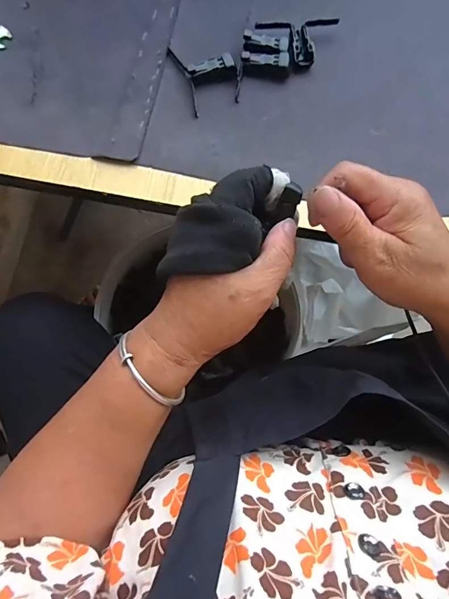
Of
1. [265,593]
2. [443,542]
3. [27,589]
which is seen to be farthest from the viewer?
[443,542]

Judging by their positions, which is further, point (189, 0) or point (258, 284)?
point (189, 0)

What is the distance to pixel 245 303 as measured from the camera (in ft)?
0.742

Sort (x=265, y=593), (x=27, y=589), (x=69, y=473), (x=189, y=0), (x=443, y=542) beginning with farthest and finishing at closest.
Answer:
(x=189, y=0) > (x=69, y=473) > (x=443, y=542) > (x=27, y=589) > (x=265, y=593)

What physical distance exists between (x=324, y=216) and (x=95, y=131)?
246 mm

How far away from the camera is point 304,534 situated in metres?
0.212

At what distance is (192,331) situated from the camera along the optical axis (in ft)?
0.752

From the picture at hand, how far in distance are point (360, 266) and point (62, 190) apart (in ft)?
0.894

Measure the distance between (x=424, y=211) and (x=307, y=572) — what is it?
20.3 centimetres

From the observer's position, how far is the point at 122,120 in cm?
36.7

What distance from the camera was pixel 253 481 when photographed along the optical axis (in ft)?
0.799

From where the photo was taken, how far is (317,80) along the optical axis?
38.8cm

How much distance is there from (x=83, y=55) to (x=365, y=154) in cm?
29.4

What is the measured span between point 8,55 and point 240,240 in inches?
13.54

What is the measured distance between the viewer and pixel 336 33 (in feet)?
1.310

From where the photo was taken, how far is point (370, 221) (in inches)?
9.19

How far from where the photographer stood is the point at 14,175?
35.2 centimetres

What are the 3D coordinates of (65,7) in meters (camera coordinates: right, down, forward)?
(-0.165, -0.303, 0.403)

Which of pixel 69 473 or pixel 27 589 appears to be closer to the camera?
pixel 27 589

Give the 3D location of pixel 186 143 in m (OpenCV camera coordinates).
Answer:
(-0.036, -0.147, 0.367)

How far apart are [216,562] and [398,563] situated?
0.334 ft

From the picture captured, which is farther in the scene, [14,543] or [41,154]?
[41,154]

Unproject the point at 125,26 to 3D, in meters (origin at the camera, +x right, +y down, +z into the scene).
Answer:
(-0.101, -0.279, 0.398)
